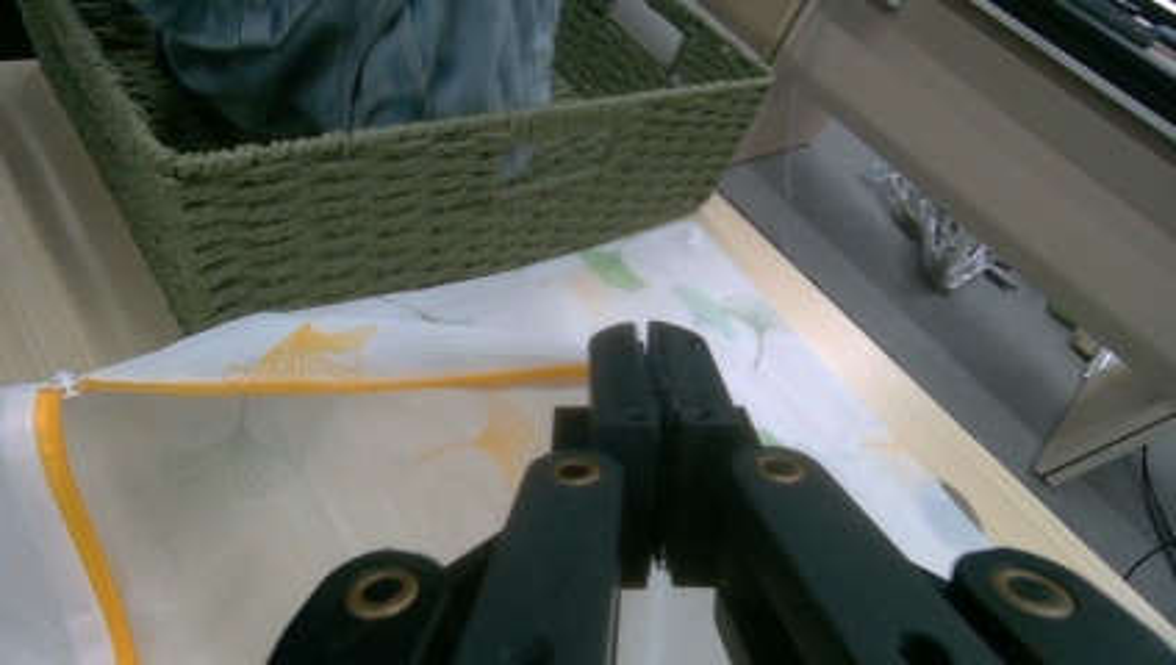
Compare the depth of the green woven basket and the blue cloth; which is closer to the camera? The green woven basket
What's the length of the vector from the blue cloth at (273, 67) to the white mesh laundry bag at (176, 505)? 0.198 metres
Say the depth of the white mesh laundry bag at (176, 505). 0.240 metres
